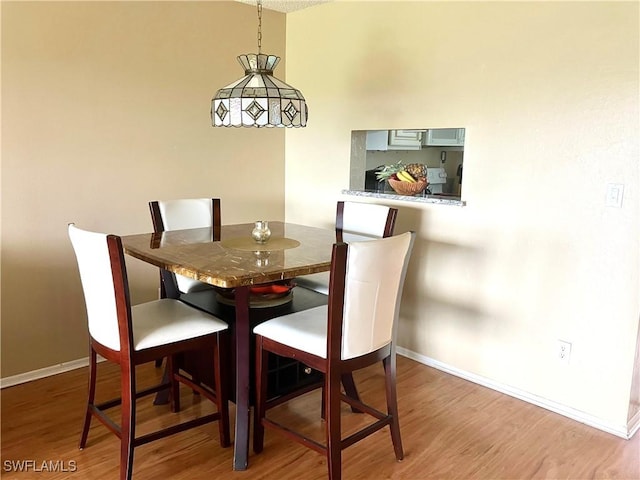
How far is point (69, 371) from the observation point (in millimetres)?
3062

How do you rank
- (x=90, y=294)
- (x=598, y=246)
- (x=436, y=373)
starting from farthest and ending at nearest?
(x=436, y=373)
(x=598, y=246)
(x=90, y=294)

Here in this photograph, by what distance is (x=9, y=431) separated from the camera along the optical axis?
244 cm

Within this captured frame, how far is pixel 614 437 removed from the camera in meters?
2.50

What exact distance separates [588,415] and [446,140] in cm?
168

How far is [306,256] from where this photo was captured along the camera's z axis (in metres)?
2.21

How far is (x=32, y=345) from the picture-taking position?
9.61 ft

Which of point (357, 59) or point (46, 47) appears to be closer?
point (46, 47)

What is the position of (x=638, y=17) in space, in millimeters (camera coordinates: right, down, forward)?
(1337, -934, 2270)

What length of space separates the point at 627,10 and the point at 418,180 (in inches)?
51.1

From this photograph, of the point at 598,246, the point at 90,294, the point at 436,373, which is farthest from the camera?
the point at 436,373

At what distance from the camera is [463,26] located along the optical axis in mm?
2854

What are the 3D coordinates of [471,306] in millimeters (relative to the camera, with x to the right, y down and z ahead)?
(846, 371, 3018)

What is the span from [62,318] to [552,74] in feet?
9.35

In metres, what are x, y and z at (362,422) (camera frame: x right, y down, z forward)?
(0.20, 0.87, 2.58)

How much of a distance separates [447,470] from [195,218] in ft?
5.94

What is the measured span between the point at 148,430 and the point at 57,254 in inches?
44.1

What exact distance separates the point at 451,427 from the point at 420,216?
1.21 meters

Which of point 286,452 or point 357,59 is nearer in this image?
point 286,452

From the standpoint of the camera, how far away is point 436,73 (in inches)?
118

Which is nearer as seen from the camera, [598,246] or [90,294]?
[90,294]

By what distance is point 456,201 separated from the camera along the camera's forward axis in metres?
2.99

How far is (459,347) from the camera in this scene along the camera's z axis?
310 cm
